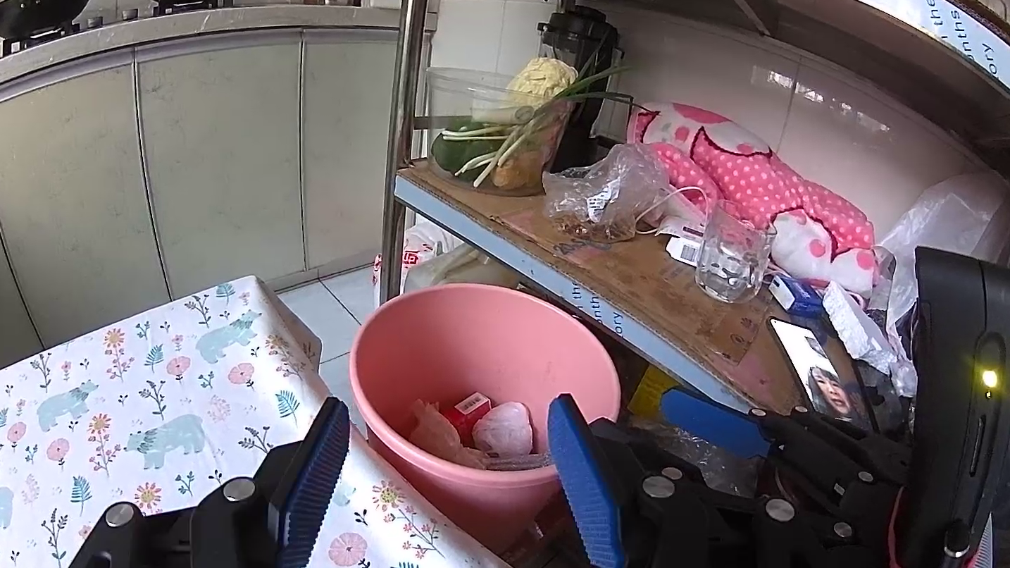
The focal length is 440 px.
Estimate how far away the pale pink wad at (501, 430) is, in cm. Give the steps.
Real size ≈ 6.6 cm
Edge pixels: (472, 430), (532, 430)
Size in pixels = 532 − 472 = 60 px
Distance from the camera = focal length × real size ÷ size in pixels = 440 × 6.6 ÷ 60 = 48.4 cm
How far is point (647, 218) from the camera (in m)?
0.51
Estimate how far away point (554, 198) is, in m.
0.48
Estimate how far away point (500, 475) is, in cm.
25.8
